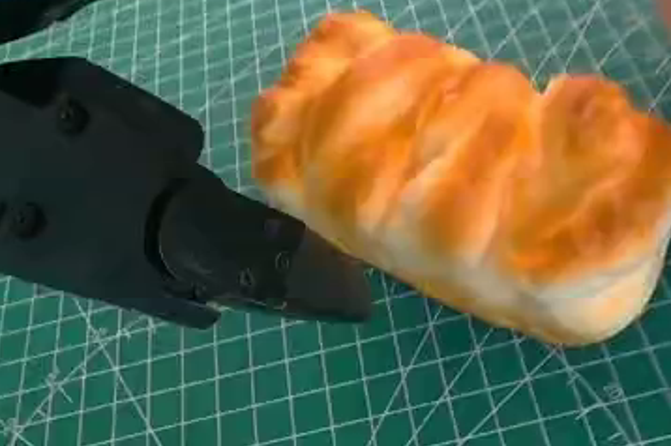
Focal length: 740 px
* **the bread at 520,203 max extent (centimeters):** 10.1
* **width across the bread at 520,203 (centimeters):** 5.7
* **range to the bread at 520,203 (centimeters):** 15.5
